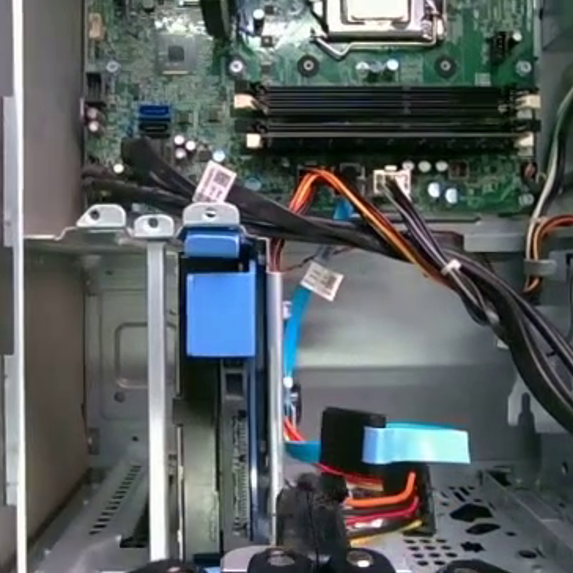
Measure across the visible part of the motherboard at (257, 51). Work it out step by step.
Physical span: about 24.4 cm
Opposite edges: (85, 51), (534, 51)
Span in the image = 534 - 85 = 449 px
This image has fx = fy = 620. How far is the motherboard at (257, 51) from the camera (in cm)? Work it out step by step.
Depth = focal length * physical span / span in the image = 620 * 24.4 / 449 = 33.7 cm
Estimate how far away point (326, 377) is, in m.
0.352
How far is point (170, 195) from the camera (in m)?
0.275
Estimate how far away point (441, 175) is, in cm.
33.7
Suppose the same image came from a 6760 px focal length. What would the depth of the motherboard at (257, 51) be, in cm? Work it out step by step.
Depth = focal length * physical span / span in the image = 6760 * 24.4 / 449 = 367.4 cm
